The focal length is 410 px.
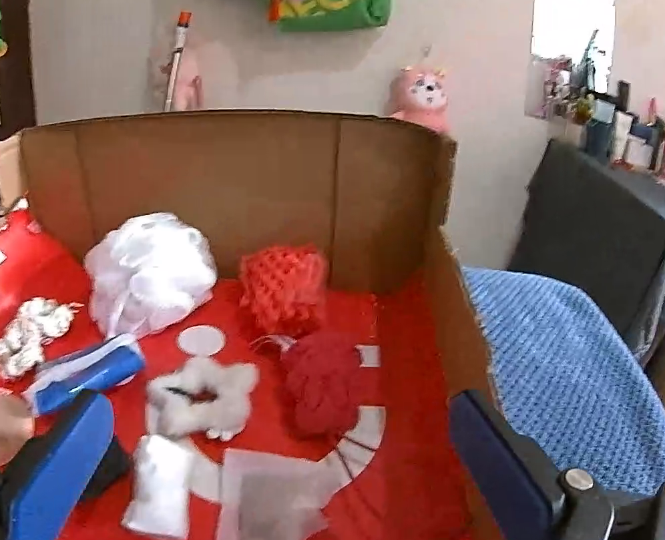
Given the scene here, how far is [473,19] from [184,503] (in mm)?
1268

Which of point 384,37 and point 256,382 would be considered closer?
point 256,382

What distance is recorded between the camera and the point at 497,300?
0.344 m

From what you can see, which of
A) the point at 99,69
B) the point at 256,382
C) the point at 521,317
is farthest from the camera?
the point at 99,69

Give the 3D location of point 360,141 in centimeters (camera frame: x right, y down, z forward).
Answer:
(2.1, -8.8, 27.1)

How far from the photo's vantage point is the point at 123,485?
0.161m

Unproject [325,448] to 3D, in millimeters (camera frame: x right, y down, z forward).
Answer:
(-2, 93, 201)

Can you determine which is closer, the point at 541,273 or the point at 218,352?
the point at 218,352

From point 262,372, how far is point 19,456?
0.618 feet

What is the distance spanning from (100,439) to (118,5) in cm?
144.3

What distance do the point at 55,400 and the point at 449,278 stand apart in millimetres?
230

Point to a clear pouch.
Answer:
(269, 513)

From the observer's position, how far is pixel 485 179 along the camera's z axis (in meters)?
1.220

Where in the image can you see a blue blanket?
[566,360]

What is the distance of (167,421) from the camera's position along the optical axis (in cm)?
18.5

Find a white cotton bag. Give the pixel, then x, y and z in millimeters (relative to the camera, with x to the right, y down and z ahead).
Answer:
[162,486], at (-71, 95, 149)

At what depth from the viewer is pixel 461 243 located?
4.386 feet

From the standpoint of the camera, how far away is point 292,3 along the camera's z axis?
2.908 ft

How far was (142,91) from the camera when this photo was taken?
3.807ft

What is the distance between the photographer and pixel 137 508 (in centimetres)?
13.9
